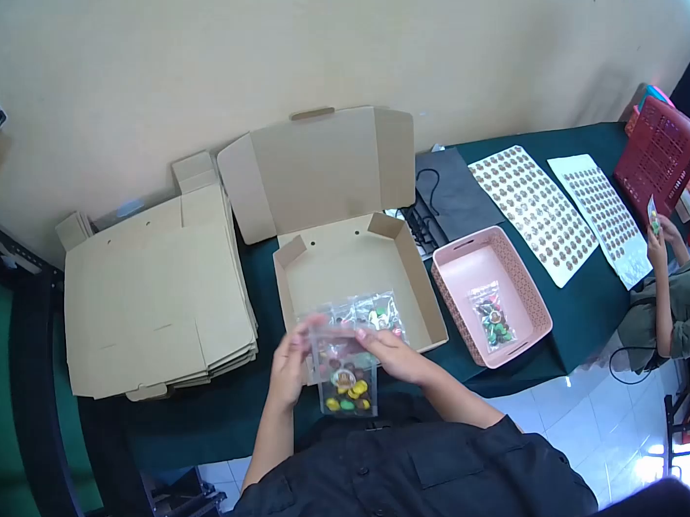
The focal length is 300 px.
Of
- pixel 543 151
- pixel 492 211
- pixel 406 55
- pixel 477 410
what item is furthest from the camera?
pixel 543 151

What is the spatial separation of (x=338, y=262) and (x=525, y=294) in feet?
1.702

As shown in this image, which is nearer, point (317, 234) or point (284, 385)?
point (284, 385)

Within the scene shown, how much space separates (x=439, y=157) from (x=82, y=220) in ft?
3.447

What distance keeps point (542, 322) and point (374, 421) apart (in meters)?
0.510

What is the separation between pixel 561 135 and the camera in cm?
96.9

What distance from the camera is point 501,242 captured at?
733mm

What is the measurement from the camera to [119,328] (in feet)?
1.475

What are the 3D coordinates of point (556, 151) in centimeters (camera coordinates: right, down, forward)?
(85.5, -42.6, 93.3)

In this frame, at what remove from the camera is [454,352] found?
66.8 centimetres

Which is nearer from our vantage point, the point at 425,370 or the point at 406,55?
the point at 425,370

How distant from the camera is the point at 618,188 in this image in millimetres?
858

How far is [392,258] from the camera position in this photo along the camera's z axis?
798 mm

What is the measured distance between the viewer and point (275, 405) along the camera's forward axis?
384mm

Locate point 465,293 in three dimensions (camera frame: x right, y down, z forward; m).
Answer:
(0.305, 0.091, 0.712)

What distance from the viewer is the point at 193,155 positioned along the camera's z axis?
23.12 inches

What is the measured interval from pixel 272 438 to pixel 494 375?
0.687 meters

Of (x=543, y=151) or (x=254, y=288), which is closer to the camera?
(x=254, y=288)

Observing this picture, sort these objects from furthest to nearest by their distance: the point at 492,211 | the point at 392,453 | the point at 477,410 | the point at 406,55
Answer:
the point at 492,211 → the point at 406,55 → the point at 477,410 → the point at 392,453

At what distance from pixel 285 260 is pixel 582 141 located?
4.511ft

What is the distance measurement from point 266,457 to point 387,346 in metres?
0.251

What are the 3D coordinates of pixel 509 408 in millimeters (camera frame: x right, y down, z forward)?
(885, 816, 1294)

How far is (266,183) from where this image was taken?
0.704 metres
